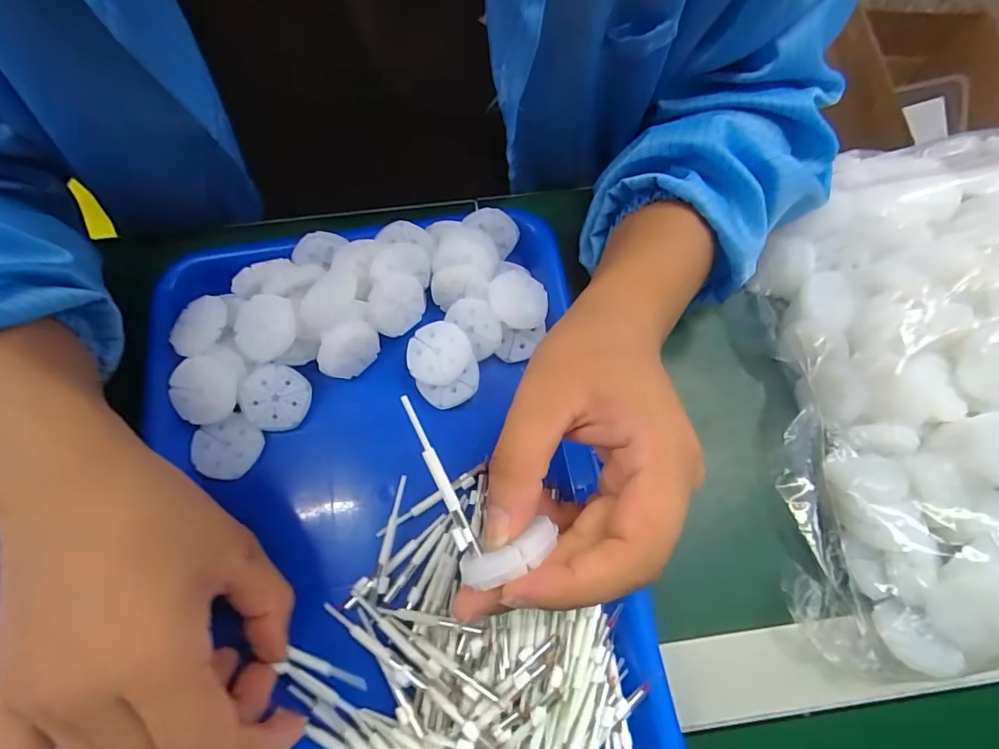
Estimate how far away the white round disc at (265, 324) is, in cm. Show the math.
Endpoints: (264, 293), (264, 363)
Real size ≈ 4.0 cm
Apparent size = 363 - 293 = 70 px
Focal length ≈ 510 px
Distance from the camera = focal length * real size / apparent size = 510 * 4.0 / 70 = 29.1 cm
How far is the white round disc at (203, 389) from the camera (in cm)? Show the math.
Endpoints: (202, 354), (202, 425)
Real size ≈ 4.0 cm
Apparent size = 425 - 354 = 71 px
Distance from the camera = focal length * real size / apparent size = 510 * 4.0 / 71 = 28.7 cm
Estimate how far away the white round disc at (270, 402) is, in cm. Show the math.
Endpoints: (237, 397), (311, 397)
Real size ≈ 4.3 cm
Apparent size = 311 - 237 = 74 px
Distance from the camera = focal length * real size / apparent size = 510 * 4.3 / 74 = 29.6 cm
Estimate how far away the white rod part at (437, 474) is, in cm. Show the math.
Endpoints: (406, 395), (470, 553)
Real size ≈ 6.4 cm
Apparent size = sqrt((470 - 406)^2 + (553 - 395)^2) = 170 px
Distance from the camera = focal length * real size / apparent size = 510 * 6.4 / 170 = 19.2 cm
